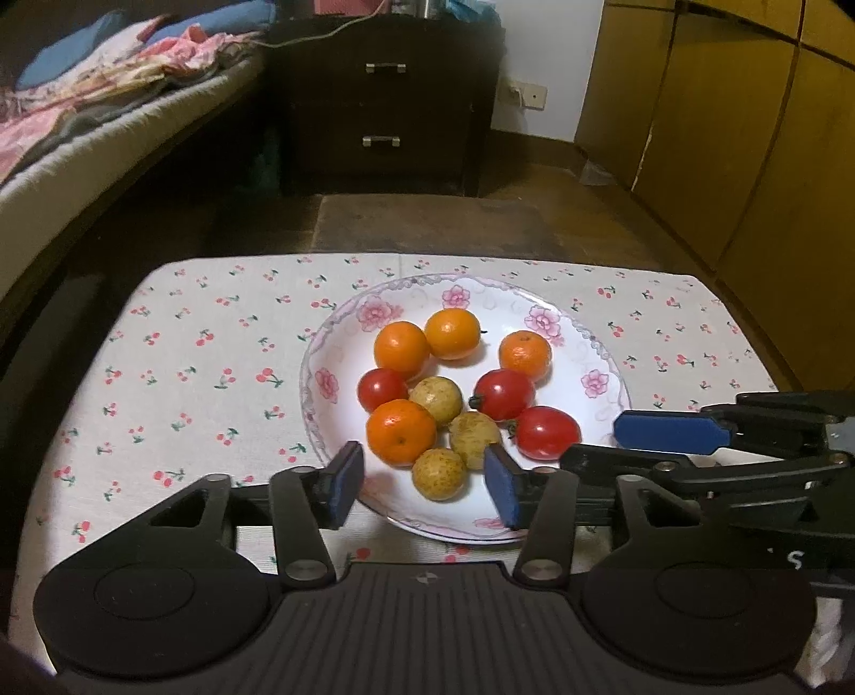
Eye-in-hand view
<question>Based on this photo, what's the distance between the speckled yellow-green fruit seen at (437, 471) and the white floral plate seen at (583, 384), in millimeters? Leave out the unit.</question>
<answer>117</answer>
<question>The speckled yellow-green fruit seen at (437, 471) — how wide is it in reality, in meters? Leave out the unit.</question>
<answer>0.024</answer>
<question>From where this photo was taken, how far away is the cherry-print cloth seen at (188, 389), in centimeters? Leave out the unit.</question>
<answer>22.3</answer>
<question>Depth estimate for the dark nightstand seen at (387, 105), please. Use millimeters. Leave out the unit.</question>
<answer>821</answer>
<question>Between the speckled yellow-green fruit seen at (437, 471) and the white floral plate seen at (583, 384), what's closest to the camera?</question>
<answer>speckled yellow-green fruit</answer>
